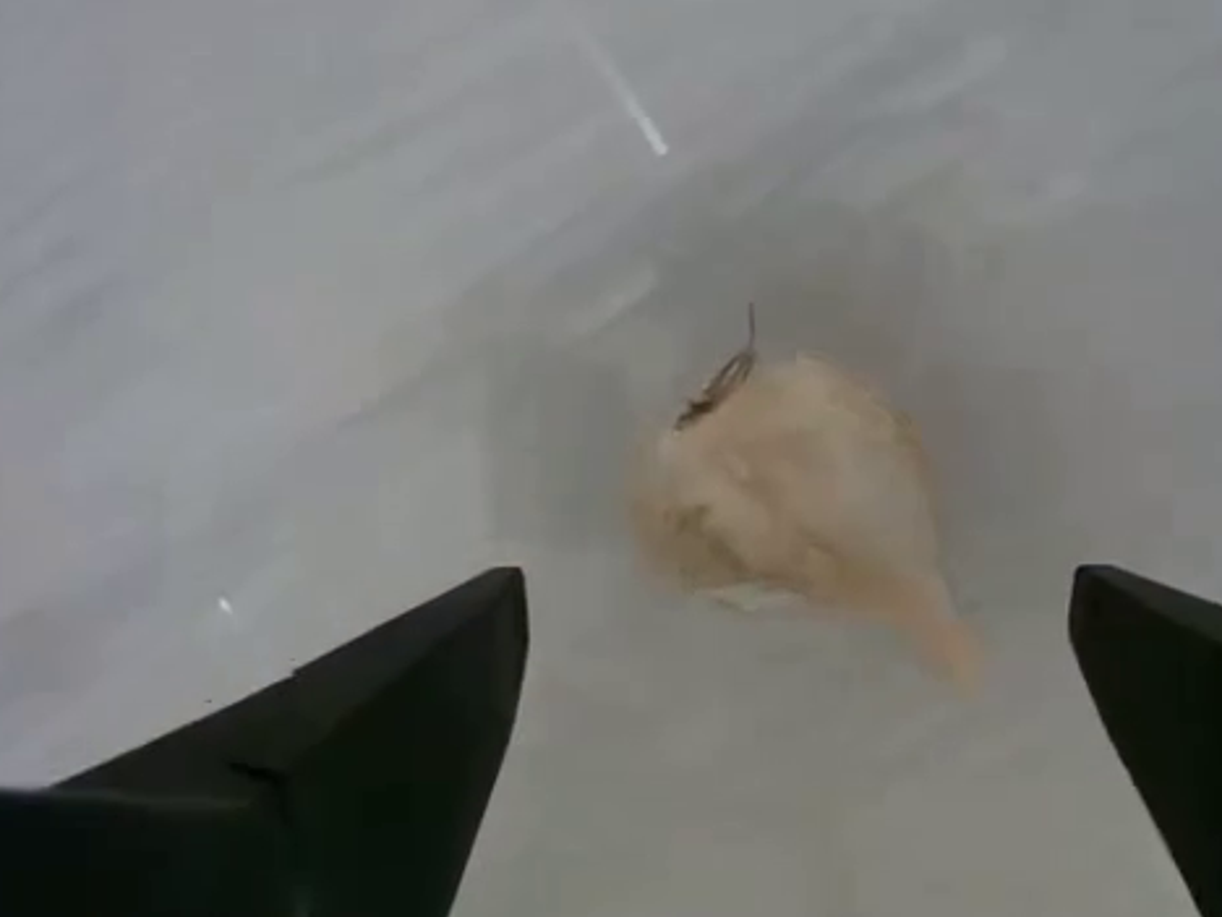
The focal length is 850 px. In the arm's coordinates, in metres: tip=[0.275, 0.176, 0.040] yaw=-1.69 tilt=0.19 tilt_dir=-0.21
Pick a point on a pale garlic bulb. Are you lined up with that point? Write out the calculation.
Pale garlic bulb: at (784, 479)
Where the gripper would land: (786, 583)
Gap right in the image ~ -0.001 m
Gap up in the image ~ 0.015 m
Image right, in the arm's axes = (cos(yaw), sin(yaw)) = (cos(-1.69), sin(-1.69)) = (-0.119, -0.993)
Image up, in the arm's axes = (-sin(yaw), cos(yaw)) = (0.993, -0.119)
Move = gap right * image right + gap up * image up = -0.001 * (-0.119, -0.993) + 0.015 * (0.993, -0.119) = (0.015, -0.001) m
New position = tip + move = (0.275, 0.176) + (0.015, -0.001) = (0.290, 0.175) m
Distance to move = sqrt(0.015**2 + (-0.001)**2) = 0.015 m
Lined up (within 0.02 m)? 0.015 < 0.02, so yes
